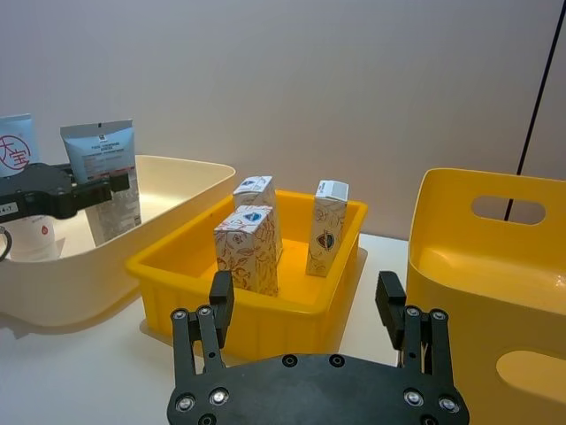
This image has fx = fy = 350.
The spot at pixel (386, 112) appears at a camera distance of 46.3cm.
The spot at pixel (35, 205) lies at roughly 30.4cm from the camera.
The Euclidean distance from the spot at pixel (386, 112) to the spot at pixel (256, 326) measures 33.4cm.
